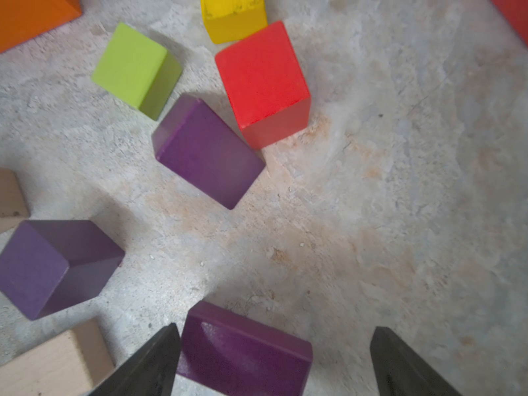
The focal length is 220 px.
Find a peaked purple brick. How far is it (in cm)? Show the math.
Position in the image: (207, 151)
Edges: (185, 180), (227, 124)
Size in pixels = sqrt((227 - 185)**2 + (180 - 124)**2) = 70 px
Physical size ~ 2.9 cm
Distance = focal length * physical size / size in pixels = 220 * 2.9 / 70 = 9.1 cm
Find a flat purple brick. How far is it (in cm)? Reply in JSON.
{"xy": [241, 350], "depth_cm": 9.2}
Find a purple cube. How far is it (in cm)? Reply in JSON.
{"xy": [53, 267], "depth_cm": 9.3}
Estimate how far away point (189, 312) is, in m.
0.10
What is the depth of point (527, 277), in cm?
10.0
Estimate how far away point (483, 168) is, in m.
0.10
